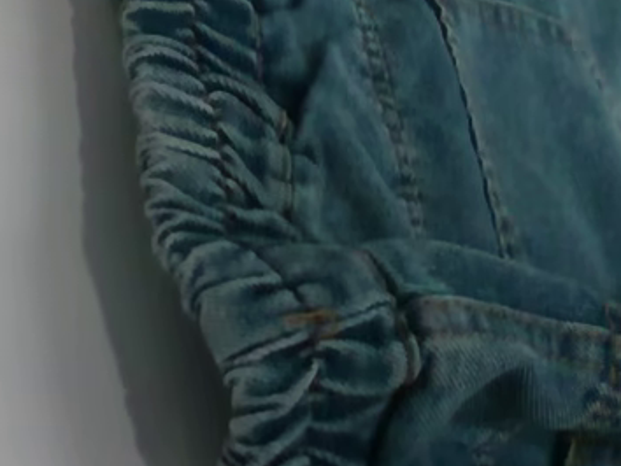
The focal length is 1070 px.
How far is pixel (x=30, y=284) from where the picture was taken (cm)?
=> 21.6 centimetres.
What distance is pixel (x=25, y=193) from the camera at (cm)?
=> 22.2 centimetres.
What depth does the camera see pixel (x=9, y=169) at (cm)?
=> 22.1 centimetres.
What's the depth of pixel (x=35, y=435) in this frame (cm)?
=> 20.5 centimetres.
What distance separates pixel (x=27, y=303) from the camera (cm)?
=> 21.4 centimetres.
